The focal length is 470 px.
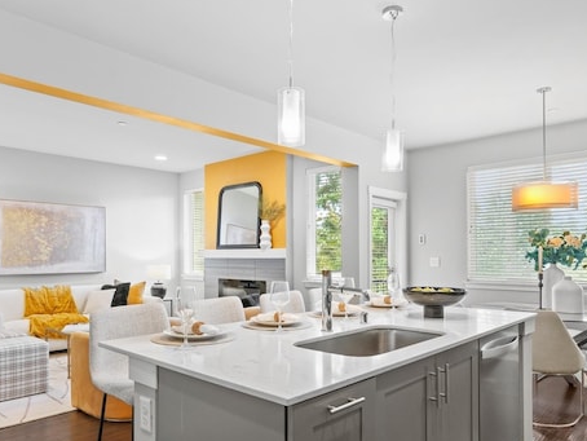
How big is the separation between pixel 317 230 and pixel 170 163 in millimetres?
2815

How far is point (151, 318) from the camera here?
7.83 feet

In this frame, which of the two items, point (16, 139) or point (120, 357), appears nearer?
point (120, 357)

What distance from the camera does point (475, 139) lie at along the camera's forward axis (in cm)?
570

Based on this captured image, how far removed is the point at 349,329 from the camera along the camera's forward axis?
2222 millimetres

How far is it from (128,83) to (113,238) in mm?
4595

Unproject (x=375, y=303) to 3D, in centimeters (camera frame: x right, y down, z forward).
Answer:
(54, 55, 306)

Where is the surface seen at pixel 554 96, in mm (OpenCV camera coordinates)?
(2300, -1087, 4204)

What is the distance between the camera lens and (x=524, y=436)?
2.62 metres

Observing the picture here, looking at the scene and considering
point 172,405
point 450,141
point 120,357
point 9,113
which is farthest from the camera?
point 450,141

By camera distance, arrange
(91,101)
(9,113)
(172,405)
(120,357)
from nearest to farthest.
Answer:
(172,405)
(120,357)
(91,101)
(9,113)

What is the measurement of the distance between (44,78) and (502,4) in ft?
8.91

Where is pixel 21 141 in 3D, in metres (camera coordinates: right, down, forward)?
(-3.43, -0.98, 5.99)

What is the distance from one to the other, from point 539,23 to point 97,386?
320 cm

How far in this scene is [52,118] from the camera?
16.5 feet

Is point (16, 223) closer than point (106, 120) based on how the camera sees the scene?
No

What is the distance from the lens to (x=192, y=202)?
8.24 metres

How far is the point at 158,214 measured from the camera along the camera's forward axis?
26.4 ft

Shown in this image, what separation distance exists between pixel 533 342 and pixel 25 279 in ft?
20.5

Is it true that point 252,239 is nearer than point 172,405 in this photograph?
No

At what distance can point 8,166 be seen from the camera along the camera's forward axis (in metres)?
6.33

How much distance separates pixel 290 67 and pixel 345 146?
6.49ft

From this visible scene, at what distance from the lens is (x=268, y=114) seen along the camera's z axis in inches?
171
